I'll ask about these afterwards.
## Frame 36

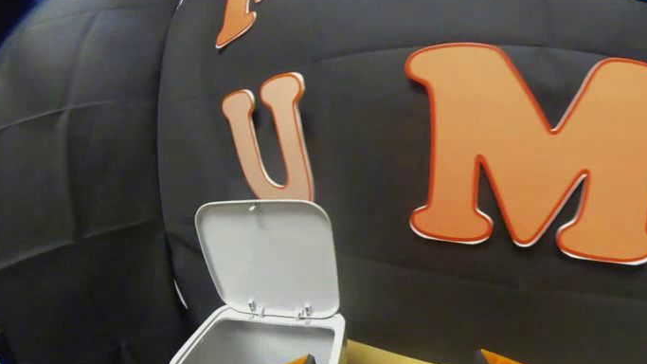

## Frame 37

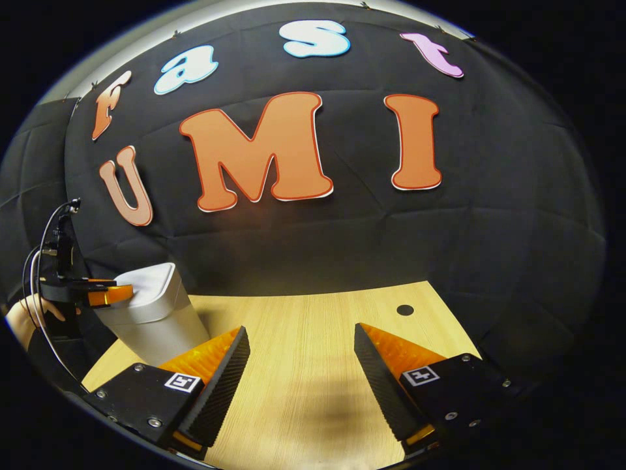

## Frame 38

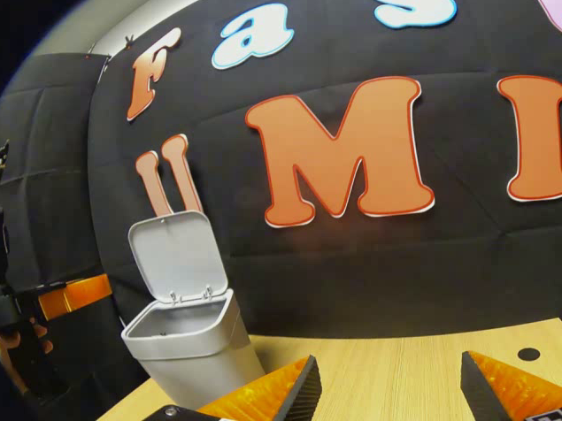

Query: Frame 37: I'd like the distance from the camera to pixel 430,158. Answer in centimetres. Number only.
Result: 45
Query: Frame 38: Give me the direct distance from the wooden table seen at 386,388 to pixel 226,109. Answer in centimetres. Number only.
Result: 80
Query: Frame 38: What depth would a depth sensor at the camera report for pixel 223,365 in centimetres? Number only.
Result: 40
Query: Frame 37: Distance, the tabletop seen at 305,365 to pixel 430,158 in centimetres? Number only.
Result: 67
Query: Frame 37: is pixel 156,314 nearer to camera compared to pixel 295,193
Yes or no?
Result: Yes.
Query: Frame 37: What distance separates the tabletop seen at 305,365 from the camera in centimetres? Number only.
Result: 41
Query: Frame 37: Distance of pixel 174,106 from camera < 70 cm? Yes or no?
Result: Yes.
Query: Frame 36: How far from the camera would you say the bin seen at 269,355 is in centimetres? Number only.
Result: 45
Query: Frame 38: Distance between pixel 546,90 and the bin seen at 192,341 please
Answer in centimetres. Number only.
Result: 82
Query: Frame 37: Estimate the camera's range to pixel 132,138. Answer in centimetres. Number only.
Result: 39
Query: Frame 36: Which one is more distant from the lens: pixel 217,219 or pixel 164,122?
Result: pixel 164,122
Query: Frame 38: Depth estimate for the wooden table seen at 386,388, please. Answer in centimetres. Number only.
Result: 45
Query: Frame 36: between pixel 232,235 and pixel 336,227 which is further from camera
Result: pixel 336,227
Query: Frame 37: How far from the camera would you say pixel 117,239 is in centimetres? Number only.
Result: 55
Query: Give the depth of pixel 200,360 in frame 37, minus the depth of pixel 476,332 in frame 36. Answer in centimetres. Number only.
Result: -34
